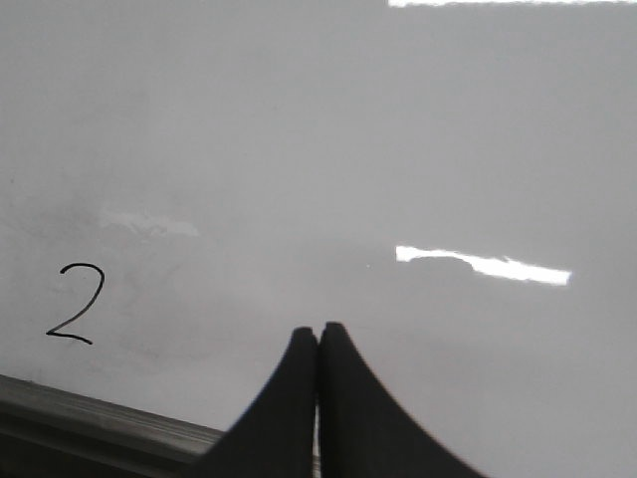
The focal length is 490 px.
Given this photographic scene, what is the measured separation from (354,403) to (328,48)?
11.75 inches

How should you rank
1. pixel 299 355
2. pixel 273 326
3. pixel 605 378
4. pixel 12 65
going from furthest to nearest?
1. pixel 12 65
2. pixel 273 326
3. pixel 605 378
4. pixel 299 355

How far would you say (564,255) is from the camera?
294 mm

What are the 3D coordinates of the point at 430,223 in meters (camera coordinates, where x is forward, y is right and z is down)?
(0.315, 0.070, -0.003)

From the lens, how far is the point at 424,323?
313 mm

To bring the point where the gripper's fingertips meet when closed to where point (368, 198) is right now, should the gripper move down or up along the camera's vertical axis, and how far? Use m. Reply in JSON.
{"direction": "up", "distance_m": 0.052}

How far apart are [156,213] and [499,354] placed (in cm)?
25.6

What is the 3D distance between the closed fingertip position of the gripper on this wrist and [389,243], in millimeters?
209

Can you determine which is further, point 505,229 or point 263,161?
point 263,161

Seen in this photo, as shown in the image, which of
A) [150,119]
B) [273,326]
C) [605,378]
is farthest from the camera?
[150,119]

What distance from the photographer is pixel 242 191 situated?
34.8 cm

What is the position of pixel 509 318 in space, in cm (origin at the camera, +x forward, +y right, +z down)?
(30.0, 11.5, 5.5)

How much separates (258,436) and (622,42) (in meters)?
0.322

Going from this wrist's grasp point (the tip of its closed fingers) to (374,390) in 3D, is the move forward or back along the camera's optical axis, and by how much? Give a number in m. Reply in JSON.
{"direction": "back", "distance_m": 0.033}

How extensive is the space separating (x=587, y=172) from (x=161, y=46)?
0.307m

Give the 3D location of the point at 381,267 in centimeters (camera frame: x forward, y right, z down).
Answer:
(32.1, 3.9, 2.6)

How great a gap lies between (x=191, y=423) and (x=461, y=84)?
0.973 ft

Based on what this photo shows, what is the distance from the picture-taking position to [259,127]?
34.7 cm

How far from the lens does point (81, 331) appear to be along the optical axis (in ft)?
1.229

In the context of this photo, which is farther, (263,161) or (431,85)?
(263,161)

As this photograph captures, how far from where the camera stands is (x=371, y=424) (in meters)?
0.074

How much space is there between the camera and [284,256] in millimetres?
338

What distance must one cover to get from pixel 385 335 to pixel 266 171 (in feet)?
0.456

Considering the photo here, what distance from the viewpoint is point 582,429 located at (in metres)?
0.288

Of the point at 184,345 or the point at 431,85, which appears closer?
the point at 431,85

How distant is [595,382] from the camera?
28.7 centimetres

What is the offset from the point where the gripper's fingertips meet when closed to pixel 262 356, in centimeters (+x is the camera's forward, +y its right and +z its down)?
(22.1, -4.2, 5.6)
